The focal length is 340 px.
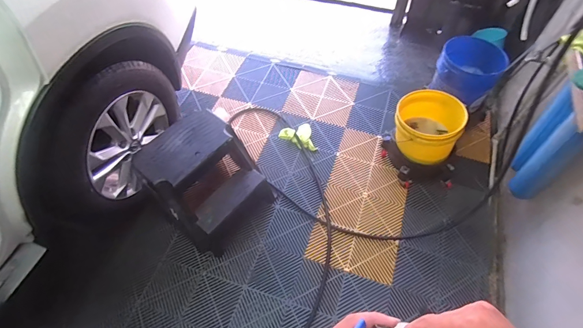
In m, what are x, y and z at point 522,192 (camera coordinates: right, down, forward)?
(0.953, 0.115, 1.359)

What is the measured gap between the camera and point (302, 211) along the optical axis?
63.82 inches

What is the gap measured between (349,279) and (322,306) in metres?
0.165

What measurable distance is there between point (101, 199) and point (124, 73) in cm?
50.2

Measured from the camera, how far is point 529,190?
1334 millimetres

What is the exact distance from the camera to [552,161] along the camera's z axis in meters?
1.201

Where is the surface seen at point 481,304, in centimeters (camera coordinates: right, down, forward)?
(18.9, 13.9, 33.1)

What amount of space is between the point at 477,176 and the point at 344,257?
78.4 centimetres

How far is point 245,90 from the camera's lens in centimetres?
213.6

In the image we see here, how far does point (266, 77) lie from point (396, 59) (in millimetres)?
922

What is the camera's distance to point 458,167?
161.5 cm

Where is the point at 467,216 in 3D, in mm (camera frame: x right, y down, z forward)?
(835, 249, 1571)

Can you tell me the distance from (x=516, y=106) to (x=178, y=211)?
67.51 inches

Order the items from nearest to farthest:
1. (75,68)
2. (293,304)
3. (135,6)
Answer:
(75,68), (135,6), (293,304)

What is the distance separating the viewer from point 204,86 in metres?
2.176

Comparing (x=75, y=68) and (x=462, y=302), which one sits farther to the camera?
(x=462, y=302)

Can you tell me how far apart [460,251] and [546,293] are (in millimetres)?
378

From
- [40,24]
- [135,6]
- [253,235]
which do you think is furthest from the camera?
[253,235]

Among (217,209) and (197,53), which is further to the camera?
(197,53)

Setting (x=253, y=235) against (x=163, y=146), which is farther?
(x=253, y=235)

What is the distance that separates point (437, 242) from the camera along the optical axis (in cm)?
153.1

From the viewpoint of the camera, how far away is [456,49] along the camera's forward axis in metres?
1.612

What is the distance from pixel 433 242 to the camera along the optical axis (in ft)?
5.021
